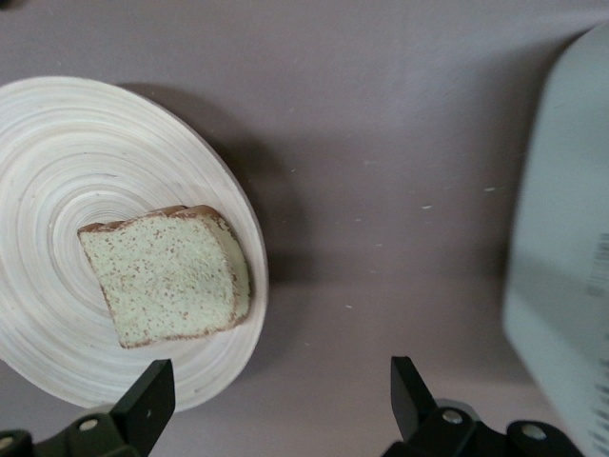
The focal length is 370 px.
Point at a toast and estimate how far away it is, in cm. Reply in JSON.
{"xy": [166, 276], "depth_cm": 30.8}
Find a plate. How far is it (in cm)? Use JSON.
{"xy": [87, 162], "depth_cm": 30.5}
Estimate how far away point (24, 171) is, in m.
0.312
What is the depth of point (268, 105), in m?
0.291
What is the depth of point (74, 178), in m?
0.314
